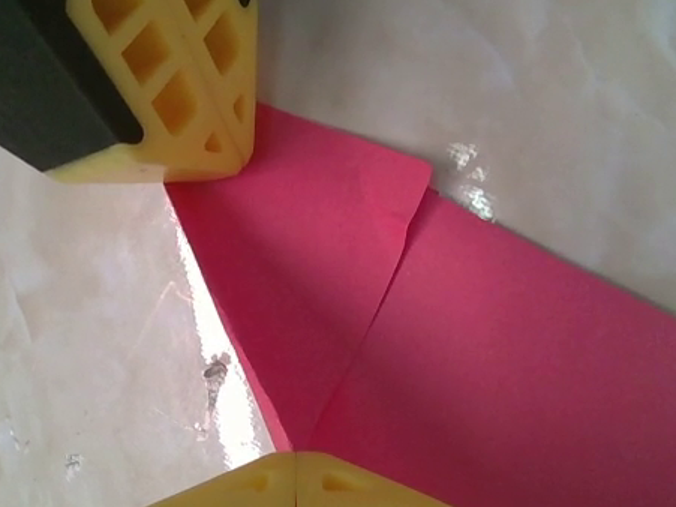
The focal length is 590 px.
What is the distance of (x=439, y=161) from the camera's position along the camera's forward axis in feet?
0.429

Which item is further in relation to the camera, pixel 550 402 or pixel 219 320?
pixel 219 320

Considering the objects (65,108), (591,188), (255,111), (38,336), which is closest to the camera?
(65,108)

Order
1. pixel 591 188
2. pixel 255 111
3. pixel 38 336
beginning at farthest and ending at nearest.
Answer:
pixel 38 336
pixel 255 111
pixel 591 188

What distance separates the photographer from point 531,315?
0.125m

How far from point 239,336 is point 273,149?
1.80 inches

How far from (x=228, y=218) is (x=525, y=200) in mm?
68

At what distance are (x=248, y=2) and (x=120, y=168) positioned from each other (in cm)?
4.5

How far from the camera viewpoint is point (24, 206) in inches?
6.52

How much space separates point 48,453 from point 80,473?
0.012 metres

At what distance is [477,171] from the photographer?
0.128m

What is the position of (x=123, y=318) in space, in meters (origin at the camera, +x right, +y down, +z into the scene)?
(-0.058, 0.018, 0.156)

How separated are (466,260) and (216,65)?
0.066 meters

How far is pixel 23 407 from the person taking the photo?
166 mm

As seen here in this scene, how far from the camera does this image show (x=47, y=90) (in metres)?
0.091

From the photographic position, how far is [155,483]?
0.500ft

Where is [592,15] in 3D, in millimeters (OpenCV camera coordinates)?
(51, -48, 121)

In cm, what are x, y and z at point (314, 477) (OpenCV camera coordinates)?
(-0.3, 3.1, 8.0)

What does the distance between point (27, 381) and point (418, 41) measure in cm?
14.2

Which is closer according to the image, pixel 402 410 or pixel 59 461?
pixel 402 410

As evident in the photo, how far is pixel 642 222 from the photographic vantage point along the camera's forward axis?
0.119 m

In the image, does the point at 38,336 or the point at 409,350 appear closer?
the point at 409,350

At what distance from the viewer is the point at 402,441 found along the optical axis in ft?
0.427
